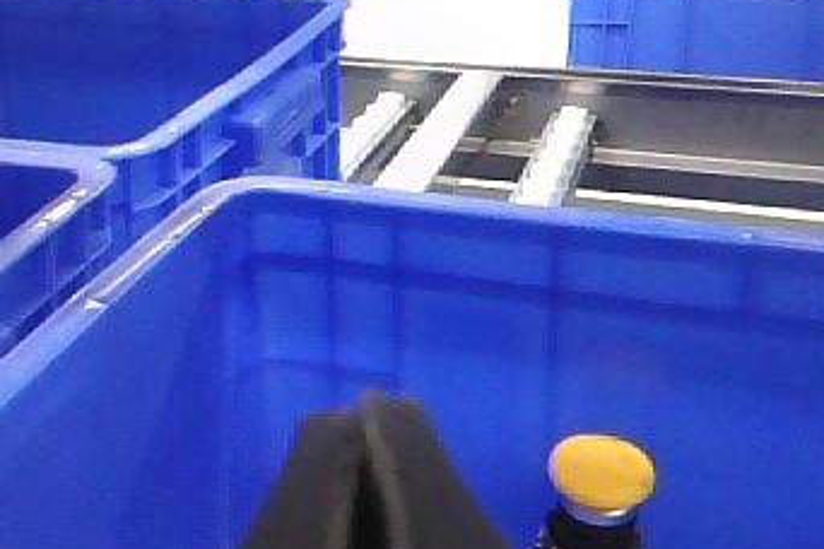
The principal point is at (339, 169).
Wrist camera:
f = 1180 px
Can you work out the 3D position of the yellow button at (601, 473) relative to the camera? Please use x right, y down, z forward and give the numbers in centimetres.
(9.6, 11.2, 43.8)

